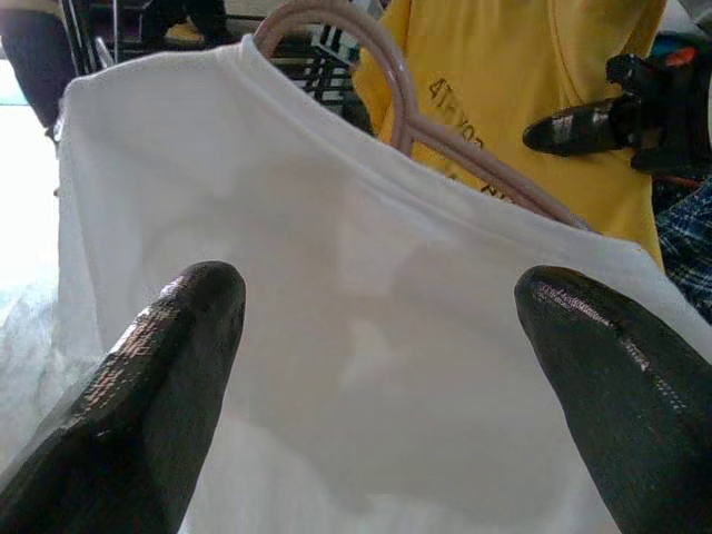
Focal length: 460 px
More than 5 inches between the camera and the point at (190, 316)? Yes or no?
no
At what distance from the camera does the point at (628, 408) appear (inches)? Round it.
approximately 3 inches
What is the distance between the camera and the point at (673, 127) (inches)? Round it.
approximately 11 inches
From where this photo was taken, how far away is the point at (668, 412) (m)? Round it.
approximately 0.06 meters
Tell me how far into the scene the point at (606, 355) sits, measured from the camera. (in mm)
approximately 74 millimeters
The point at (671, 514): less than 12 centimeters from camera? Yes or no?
yes
